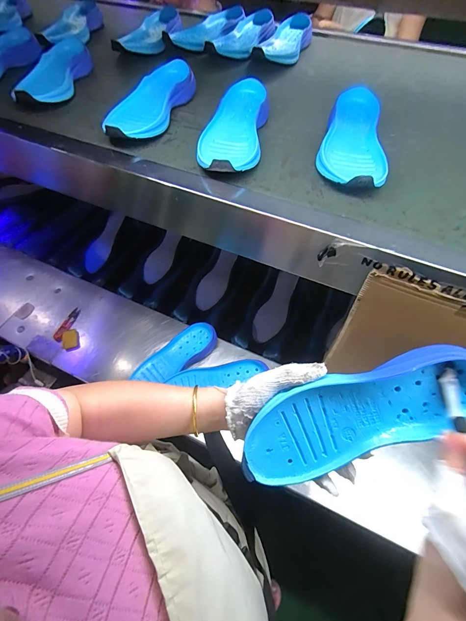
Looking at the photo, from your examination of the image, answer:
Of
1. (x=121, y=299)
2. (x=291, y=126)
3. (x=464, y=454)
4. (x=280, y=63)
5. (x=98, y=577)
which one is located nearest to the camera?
(x=98, y=577)

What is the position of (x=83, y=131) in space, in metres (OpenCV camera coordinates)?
(-0.269, -0.322, 0.549)

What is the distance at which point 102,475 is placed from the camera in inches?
9.55

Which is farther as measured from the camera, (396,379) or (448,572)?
(396,379)

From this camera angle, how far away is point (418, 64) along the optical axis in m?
0.70

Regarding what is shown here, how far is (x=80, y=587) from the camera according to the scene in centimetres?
18.5

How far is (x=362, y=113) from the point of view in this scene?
52.4 centimetres

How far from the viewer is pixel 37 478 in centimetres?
20.9

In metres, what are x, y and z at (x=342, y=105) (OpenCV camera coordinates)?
(0.186, -0.347, 0.515)

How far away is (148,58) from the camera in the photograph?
752 mm

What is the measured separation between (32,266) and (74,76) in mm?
547

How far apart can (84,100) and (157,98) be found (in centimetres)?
19.0

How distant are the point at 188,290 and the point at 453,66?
2.754ft

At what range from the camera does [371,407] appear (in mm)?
315

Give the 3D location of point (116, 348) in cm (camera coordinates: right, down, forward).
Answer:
(-30.4, 9.8, 79.5)

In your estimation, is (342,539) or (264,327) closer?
(342,539)

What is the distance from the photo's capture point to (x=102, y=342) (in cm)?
80.3

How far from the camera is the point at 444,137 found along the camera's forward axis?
52.8 centimetres

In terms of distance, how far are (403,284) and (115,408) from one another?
385 mm

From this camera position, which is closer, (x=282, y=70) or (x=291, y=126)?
(x=291, y=126)

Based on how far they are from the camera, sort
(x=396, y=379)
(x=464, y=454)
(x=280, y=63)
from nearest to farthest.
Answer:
(x=464, y=454), (x=396, y=379), (x=280, y=63)

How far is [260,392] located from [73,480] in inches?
7.39

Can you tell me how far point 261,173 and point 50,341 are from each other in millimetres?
691
